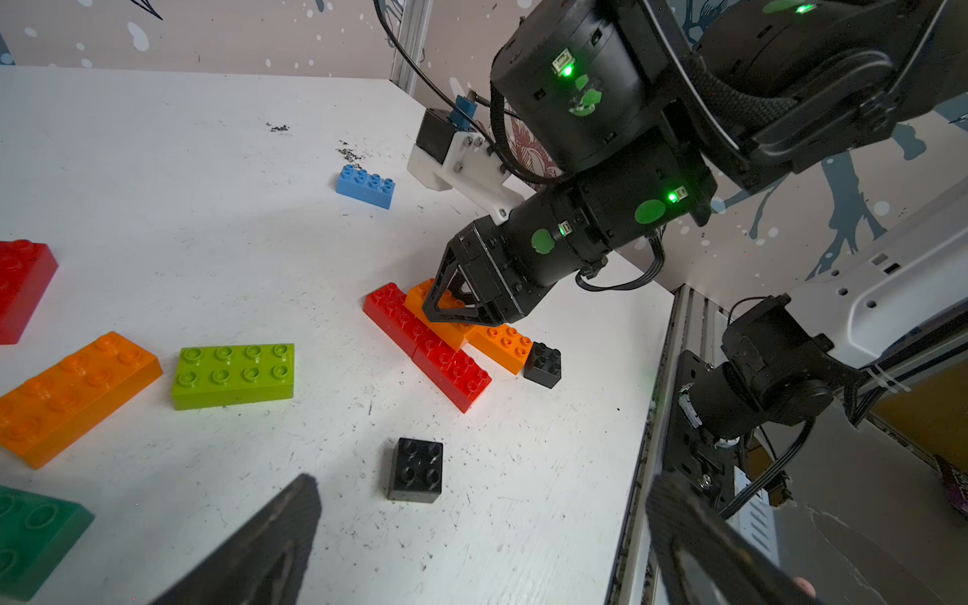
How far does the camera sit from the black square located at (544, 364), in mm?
328 millimetres.

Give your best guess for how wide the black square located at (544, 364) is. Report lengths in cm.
3.5 centimetres.

